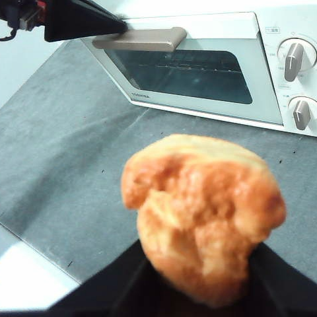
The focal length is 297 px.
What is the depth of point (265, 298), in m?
0.08
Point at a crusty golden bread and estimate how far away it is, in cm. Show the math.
Pixel: (204, 214)
Edges: (124, 168), (256, 246)
Span in the image = √((256 − 124)² + (246 − 168)²) = 153 px
Actual span ≈ 4.4 cm
Depth = focal length × actual span / span in the image = 297 × 4.4 / 153 = 8.5 cm
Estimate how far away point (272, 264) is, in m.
0.08
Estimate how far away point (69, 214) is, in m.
0.49
